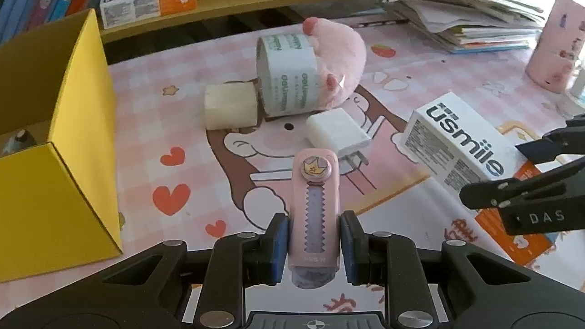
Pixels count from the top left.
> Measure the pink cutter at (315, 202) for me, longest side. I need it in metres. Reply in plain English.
Estimated 0.060 metres.
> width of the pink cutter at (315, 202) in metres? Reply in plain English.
Somewhere near 0.018 metres.
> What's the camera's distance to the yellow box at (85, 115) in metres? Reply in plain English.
It's 0.211 metres away.
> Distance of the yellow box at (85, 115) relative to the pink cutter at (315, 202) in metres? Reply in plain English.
Roughly 0.195 metres in a straight line.
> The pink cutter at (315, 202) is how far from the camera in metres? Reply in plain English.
I'd estimate 0.134 metres.
